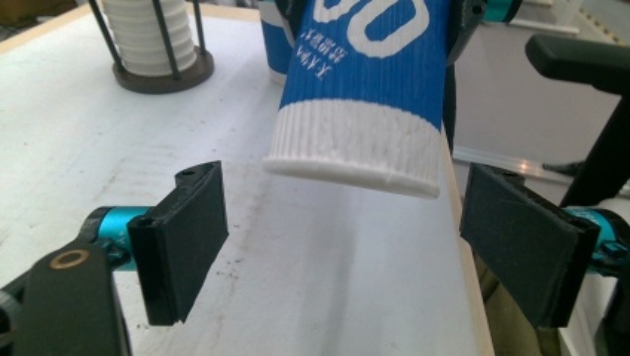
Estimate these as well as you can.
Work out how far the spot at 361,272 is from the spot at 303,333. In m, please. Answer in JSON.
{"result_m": 0.052}
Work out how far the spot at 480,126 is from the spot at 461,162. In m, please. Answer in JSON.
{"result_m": 0.274}
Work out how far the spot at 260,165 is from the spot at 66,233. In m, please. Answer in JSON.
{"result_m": 0.141}
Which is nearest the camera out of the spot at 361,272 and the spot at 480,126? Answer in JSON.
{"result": "spot at 361,272"}
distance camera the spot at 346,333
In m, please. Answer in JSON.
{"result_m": 0.177}
